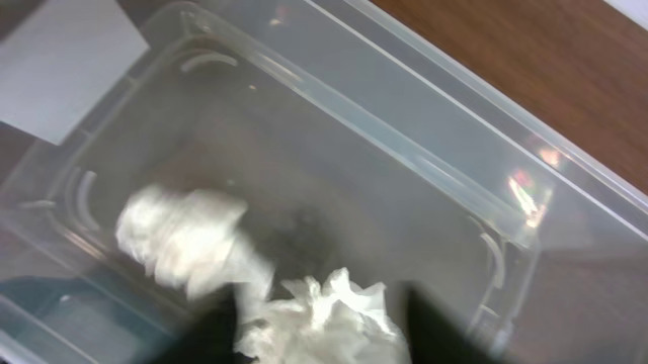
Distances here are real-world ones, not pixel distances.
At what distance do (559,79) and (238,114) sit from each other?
27.0cm

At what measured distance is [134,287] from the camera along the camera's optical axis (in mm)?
210

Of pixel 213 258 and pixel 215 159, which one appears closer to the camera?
pixel 213 258

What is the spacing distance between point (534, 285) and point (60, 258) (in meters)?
0.328

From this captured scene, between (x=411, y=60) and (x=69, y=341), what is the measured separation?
25.6cm

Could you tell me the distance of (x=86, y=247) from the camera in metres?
0.211

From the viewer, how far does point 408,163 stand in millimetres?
245

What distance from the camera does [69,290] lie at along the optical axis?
0.671 feet

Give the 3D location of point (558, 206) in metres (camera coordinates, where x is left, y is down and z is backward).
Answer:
(-0.134, 0.014, -0.186)

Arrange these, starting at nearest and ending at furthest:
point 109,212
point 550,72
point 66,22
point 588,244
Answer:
1. point 66,22
2. point 588,244
3. point 109,212
4. point 550,72

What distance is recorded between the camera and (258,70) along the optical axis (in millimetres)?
245

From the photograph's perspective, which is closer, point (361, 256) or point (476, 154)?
point (476, 154)

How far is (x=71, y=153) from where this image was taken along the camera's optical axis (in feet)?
0.719

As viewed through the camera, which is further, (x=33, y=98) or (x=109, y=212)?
(x=109, y=212)

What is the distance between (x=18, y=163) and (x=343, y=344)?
0.233m

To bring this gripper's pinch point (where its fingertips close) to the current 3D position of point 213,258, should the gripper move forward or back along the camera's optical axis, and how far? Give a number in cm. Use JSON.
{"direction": "forward", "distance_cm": 9.2}

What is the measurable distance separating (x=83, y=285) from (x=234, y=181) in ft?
0.375

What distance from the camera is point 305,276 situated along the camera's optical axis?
0.224 meters

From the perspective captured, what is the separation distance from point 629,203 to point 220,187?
227mm

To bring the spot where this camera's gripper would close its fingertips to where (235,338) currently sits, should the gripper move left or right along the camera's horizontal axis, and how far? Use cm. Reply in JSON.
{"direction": "left", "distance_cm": 2.0}

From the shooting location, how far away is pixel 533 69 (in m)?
0.278

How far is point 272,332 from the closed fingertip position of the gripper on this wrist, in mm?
84

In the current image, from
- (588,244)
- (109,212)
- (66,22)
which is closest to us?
(66,22)

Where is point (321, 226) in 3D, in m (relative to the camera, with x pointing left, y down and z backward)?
(0.002, 0.031, -0.231)

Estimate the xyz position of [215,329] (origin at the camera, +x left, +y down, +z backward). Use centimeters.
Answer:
(2.2, 3.0, -6.6)

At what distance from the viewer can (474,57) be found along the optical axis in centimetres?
27.6

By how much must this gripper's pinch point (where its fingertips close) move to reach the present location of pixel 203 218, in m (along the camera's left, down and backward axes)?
(0.069, -0.013, -0.093)
